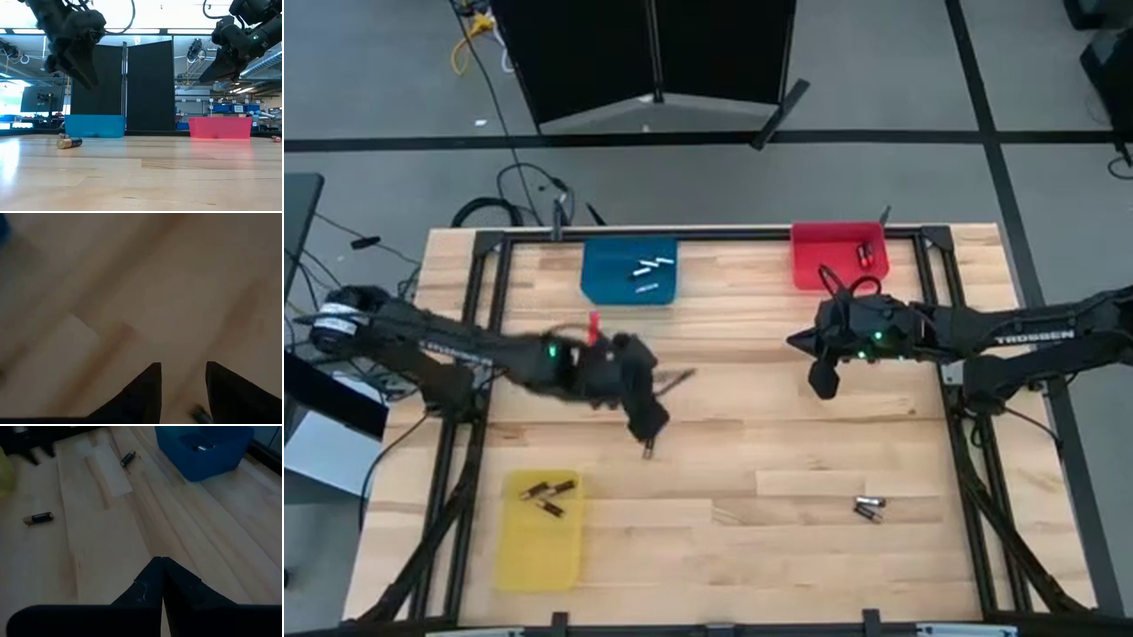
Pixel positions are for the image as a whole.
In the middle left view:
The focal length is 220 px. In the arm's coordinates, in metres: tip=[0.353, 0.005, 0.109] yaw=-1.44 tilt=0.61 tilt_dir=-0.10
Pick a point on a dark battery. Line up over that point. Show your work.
Dark battery: pixel (204, 419)
Spot straight below the gripper: (158, 379)
Offset right in the image ≈ 0.046 m
Offset up in the image ≈ -0.038 m
Image right, in the arm's axes = (cos(yaw), sin(yaw)) = (cos(-1.44), sin(-1.44)) = (0.130, -0.991)
Image up, in the arm's axes = (-sin(yaw), cos(yaw)) = (0.991, 0.130)
Move = offset right · image right + offset up · image up = 0.046 · (0.130, -0.991) + (-0.038) · (0.991, 0.130) = (-0.032, -0.051) m
Goal = tip + move = (0.353, 0.005) + (-0.032, -0.051) = (0.321, -0.046) m
Length of the move = √((-0.032)² + (-0.051)²) = 0.060 m
Already lined up (within 0.02 m)? 0.060 ≥ 0.02, so no
